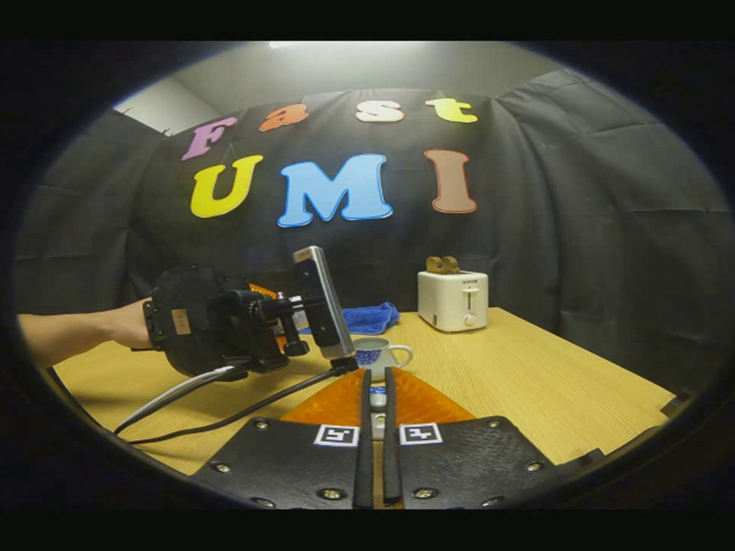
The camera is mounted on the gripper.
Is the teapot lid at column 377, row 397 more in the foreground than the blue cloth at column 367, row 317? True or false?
true
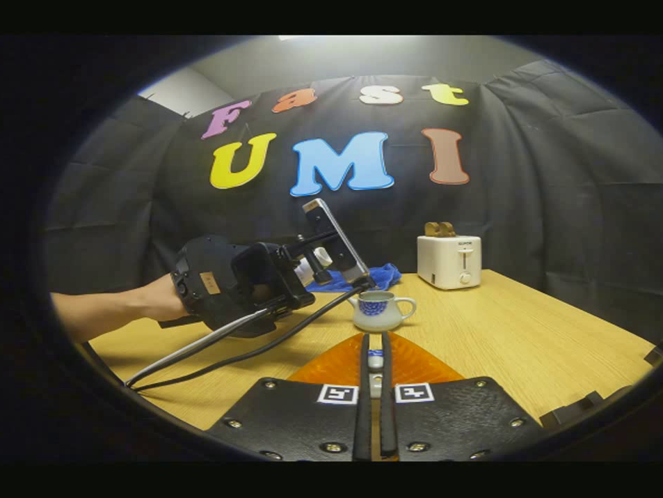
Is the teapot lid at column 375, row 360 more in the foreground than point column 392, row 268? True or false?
true
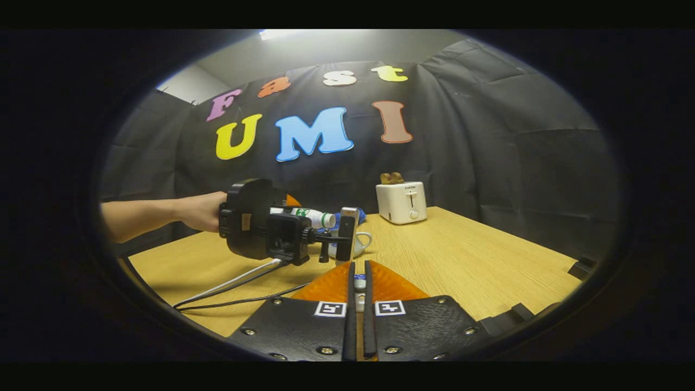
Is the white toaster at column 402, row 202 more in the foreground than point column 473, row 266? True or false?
false
